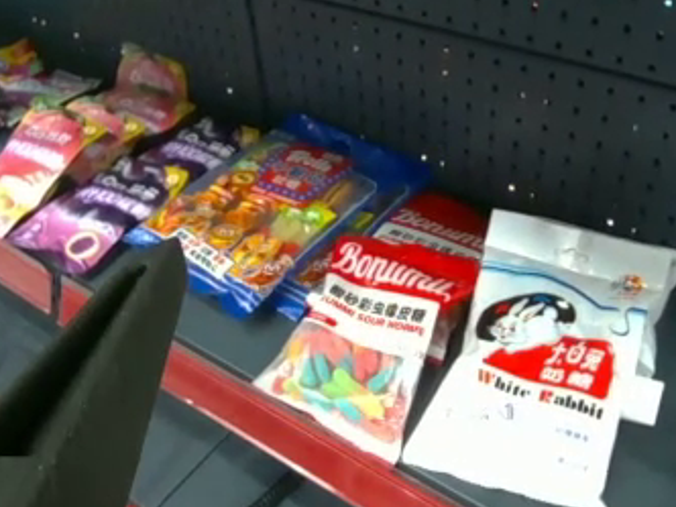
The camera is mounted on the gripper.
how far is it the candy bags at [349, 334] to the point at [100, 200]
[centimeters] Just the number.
31.5

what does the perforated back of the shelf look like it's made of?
dark painted metal, probably

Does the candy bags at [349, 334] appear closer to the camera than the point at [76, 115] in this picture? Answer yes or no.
Yes.

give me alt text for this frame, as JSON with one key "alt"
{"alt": "Packaged sweets in colorful bags lined up on a dark store shelf with a red front edge"}

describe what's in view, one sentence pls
A gripper finger at the lower left is in front of a dark store shelf holding a row of colorful candy packages, with a pegboard-style back behind them.

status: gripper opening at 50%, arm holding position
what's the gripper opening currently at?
50%

